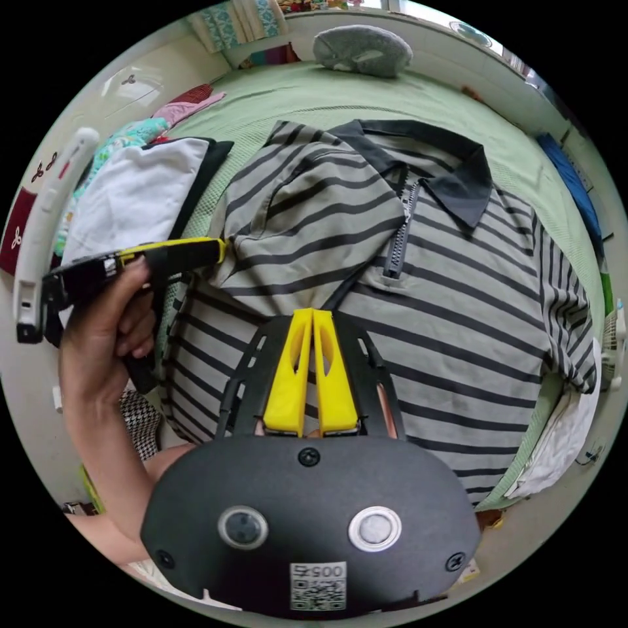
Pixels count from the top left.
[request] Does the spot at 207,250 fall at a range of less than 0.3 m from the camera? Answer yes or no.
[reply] yes
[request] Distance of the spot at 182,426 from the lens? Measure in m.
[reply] 0.204
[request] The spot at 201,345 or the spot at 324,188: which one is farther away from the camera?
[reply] spot at 201,345
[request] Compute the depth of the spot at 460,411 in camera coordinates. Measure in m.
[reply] 0.141
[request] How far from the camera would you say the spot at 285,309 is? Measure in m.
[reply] 0.174
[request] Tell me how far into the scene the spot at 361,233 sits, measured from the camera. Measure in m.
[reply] 0.169
